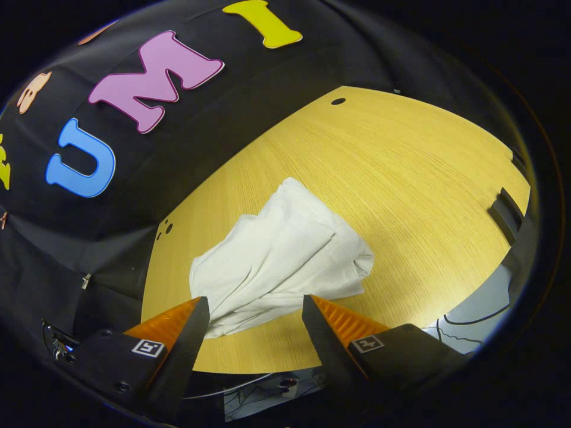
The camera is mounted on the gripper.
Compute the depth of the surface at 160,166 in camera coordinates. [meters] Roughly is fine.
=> 0.57 m
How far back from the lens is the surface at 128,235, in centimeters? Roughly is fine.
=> 62 cm
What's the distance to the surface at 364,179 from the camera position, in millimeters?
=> 301 mm
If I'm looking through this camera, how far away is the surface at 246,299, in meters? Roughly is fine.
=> 0.24 m
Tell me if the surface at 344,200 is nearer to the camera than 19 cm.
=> nope
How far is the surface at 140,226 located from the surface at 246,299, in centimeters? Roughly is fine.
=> 71 cm
